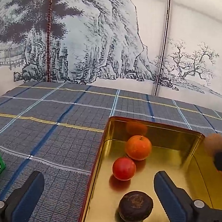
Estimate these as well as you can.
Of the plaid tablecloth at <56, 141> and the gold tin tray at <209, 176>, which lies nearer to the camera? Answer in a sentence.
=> The gold tin tray is closer to the camera.
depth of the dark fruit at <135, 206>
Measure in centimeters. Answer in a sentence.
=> It's about 14.0 cm away.
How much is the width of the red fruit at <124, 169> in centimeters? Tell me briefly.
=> 3.1 cm or so.
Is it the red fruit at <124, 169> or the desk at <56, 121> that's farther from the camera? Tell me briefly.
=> Farther: the desk
